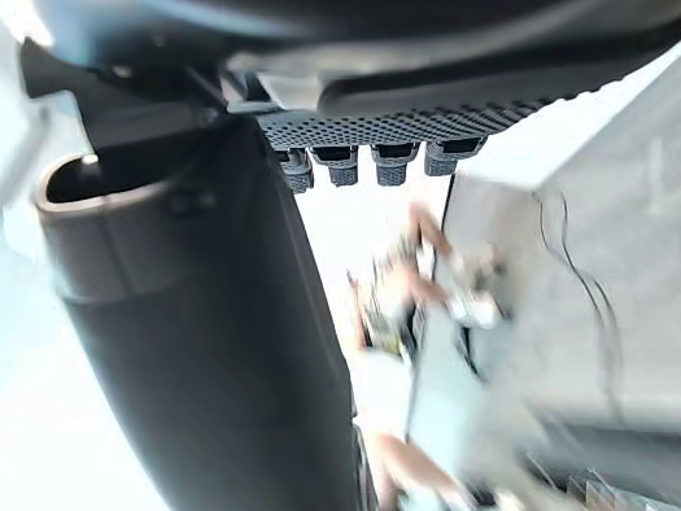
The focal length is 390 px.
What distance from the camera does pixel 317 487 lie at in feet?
0.276

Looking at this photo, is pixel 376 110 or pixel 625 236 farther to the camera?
pixel 625 236

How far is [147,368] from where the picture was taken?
0.066 meters

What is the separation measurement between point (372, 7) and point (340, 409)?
0.246 ft

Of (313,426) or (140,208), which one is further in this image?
(313,426)

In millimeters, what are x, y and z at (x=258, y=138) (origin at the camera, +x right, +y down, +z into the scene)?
(-13, -19, 65)

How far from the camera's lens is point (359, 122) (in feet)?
0.247

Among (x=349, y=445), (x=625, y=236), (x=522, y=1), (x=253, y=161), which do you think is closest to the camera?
(x=522, y=1)

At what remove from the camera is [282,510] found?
3.19 inches

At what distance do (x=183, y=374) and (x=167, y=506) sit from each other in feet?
0.107

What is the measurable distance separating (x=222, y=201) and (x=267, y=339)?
25 millimetres

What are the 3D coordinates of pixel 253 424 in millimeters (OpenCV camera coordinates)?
(-16, 30, 72)

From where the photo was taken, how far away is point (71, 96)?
0.053 metres

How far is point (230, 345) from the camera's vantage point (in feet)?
0.218

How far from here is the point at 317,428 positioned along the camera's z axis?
8.1 cm

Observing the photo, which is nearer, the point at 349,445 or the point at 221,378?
the point at 221,378

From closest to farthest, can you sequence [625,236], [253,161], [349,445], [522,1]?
[522,1]
[253,161]
[349,445]
[625,236]

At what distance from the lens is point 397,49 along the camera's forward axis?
0.049m

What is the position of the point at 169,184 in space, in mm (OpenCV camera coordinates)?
(-24, -10, 57)

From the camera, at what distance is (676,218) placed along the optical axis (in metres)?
0.967

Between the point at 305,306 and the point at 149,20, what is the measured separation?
0.049 meters
